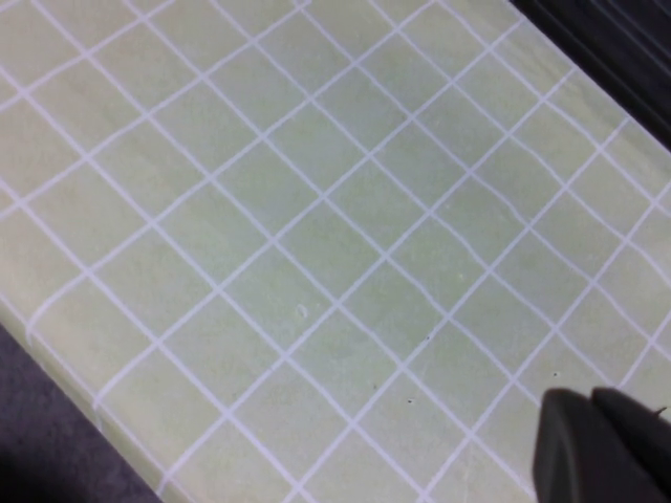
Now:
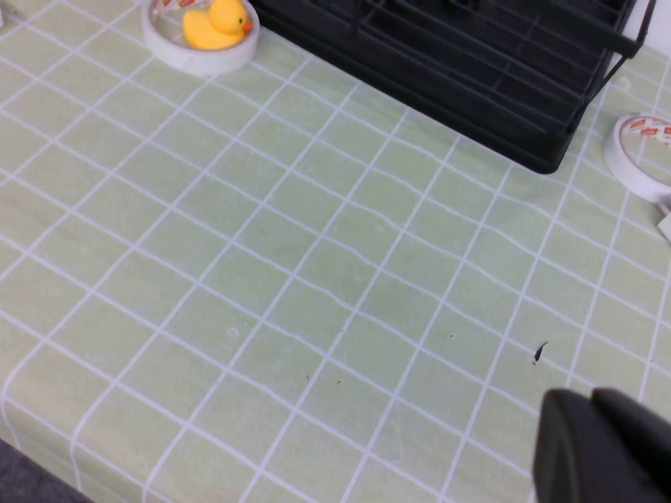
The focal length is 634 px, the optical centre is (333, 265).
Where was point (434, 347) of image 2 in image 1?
[531, 384]
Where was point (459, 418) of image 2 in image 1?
hidden
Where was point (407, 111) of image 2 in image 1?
[572, 70]
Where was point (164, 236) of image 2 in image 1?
[247, 172]
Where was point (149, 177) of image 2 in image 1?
[245, 92]
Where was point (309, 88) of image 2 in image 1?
[460, 13]
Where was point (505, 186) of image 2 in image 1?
[667, 196]
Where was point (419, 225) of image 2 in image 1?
[550, 225]
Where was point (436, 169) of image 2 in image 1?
[589, 155]
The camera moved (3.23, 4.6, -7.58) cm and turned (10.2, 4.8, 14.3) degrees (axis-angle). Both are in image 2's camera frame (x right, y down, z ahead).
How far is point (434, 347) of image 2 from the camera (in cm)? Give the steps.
Same point in image 1: (531, 384)
Lens distortion: small
Corrected for the turn = (531, 384) rotated by (-10.2, -4.8, -14.3) degrees = (519, 452)
Shift in y = 452 - 347 = 105 px
Pixels from centre = 452 - 265 = 187 px
Depth = (focal length * move down - pixels from centre * move ahead) / shift = (634 * 4.6 - 187 * (-7.58)) / 105 = (2916.4 - (-1417.46)) / 105 = 4333.86 / 105 = 41.3 cm
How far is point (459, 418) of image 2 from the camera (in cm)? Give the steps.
Same point in image 1: hidden, so can't triangulate
Depth ~ 38.9 cm
